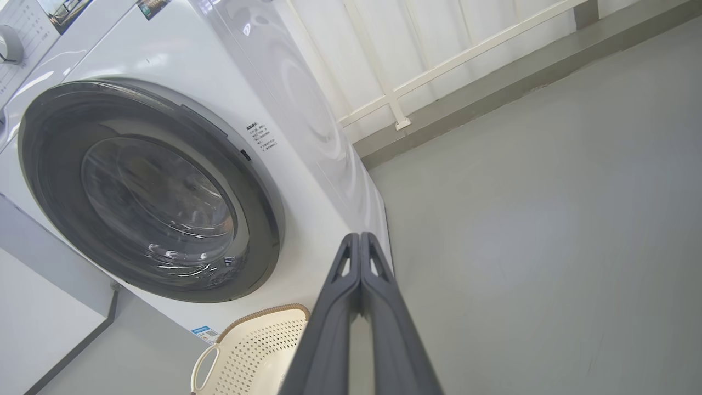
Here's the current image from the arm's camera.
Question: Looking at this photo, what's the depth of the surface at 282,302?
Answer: about 62.2 cm

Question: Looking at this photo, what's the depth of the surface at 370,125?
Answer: about 118.7 cm

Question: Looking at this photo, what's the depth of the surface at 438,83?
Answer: about 112.6 cm

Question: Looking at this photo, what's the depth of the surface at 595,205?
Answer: about 52.9 cm

